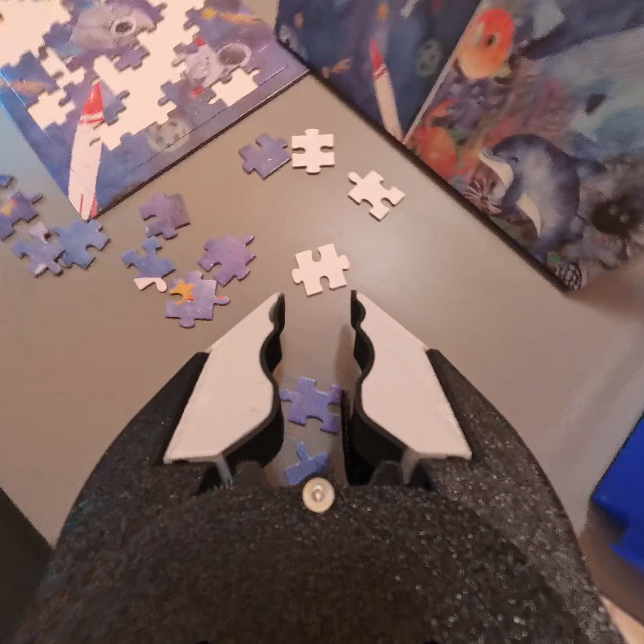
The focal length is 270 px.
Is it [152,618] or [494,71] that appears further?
[494,71]

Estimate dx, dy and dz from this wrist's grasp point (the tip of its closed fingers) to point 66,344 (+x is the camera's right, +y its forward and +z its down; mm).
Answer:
(-165, 24, 30)

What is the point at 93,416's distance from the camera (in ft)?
0.54

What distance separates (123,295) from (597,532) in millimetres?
314

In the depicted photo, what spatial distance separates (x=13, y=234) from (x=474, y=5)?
1.070ft

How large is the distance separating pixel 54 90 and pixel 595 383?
1.482 ft

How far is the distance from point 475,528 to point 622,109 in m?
0.20

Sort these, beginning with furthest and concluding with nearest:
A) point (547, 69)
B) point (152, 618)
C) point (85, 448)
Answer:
point (85, 448), point (547, 69), point (152, 618)

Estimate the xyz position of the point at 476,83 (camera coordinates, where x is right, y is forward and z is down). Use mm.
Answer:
(90, 157, -139)

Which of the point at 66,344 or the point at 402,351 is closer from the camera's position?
the point at 402,351

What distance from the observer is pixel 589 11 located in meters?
0.12

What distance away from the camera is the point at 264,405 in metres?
0.07

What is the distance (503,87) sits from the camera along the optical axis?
0.15 metres

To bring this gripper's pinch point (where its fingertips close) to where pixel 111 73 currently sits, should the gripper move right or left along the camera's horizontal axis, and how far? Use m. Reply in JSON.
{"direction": "left", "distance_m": 0.176}

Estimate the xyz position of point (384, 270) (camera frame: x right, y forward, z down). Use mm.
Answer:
(42, 182, -35)

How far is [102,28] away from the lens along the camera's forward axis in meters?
0.24

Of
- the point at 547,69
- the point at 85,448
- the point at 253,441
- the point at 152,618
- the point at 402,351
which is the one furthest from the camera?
the point at 85,448

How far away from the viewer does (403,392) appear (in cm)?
7.8

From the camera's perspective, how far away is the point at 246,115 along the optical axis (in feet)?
0.70

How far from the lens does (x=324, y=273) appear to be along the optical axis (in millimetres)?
181

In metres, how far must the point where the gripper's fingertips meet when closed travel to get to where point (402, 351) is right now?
0.07

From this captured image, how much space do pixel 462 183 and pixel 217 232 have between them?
0.17 m

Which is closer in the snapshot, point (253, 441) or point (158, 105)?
point (253, 441)

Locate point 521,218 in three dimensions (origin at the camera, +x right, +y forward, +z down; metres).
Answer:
(0.127, 0.172, -0.066)

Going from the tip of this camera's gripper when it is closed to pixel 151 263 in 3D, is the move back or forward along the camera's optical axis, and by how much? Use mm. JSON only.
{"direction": "forward", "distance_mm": 34}

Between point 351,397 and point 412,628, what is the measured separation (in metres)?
0.13

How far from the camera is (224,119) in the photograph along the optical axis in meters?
0.21
